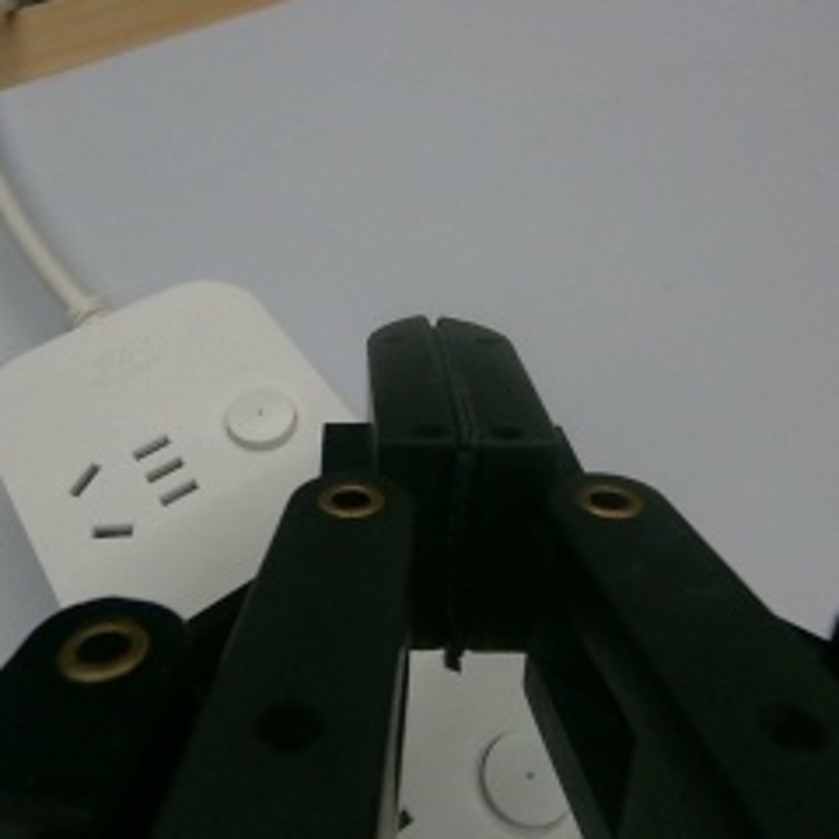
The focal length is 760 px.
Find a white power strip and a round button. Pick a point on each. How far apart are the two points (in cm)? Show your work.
White power strip: at (152, 417), depth ~ 16.1 cm
Round button: at (260, 414), depth ~ 15.9 cm
Difference across the image ~ 2.3 cm
Depth difference = 16.1 - 15.9 = 0.2 cm
Straight-line distance = sqrt(difference across the image**2 + depth difference**2) = sqrt(2.3**2 + 0.2**2) = 2.3 cm
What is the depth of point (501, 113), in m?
0.28
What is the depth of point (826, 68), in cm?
30.6
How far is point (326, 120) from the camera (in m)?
0.28
